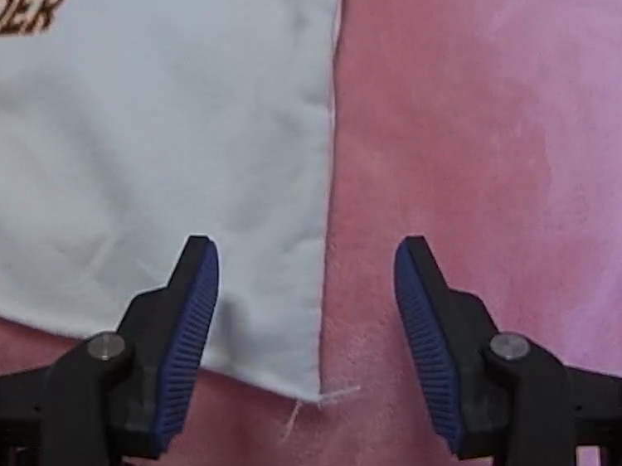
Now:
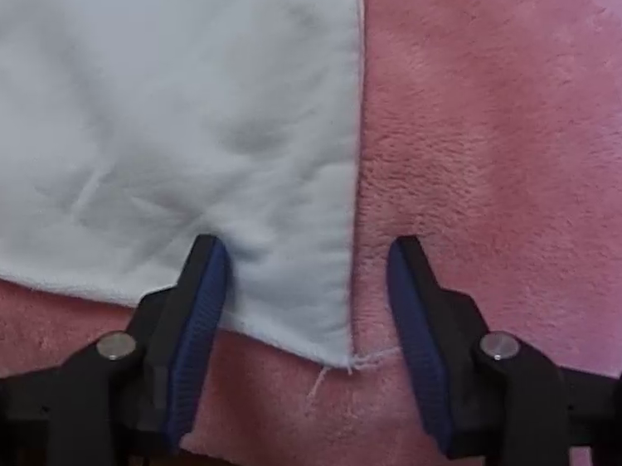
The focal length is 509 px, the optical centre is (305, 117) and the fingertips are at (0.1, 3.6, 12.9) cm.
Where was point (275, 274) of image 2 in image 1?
[257, 325]
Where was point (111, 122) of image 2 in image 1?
[124, 197]
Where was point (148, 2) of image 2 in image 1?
[155, 97]
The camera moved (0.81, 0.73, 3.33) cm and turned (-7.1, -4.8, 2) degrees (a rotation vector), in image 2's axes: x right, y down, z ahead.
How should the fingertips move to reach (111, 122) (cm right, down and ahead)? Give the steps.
In image 1: (124, 197)
Lens distortion: small
Corrected for the turn = (124, 197) rotated by (7.1, 4.8, -2) degrees = (174, 137)
Shift in x = 174 − 111 = 63 px
Pixels from centre = 174 − 305 = -131 px
Depth = (focal length × move right − pixels from centre × move ahead) / shift = (509 × 0.81 − (-131) × 3.33) / 63 = (412.29 − (-436.23)) / 63 = 848.52 / 63 = 13.5 cm
Right of the camera ≈ -5.4 cm
Down from the camera ≈ 0.1 cm
From the fingertips = (right, down, depth) − fingertips = (-5.4, 0.1, 13.5) − (0.1, 3.6, 12.9) = (-5.5, -3.5, 0.6) cm
If I closed now, would that point be between the fingertips? no
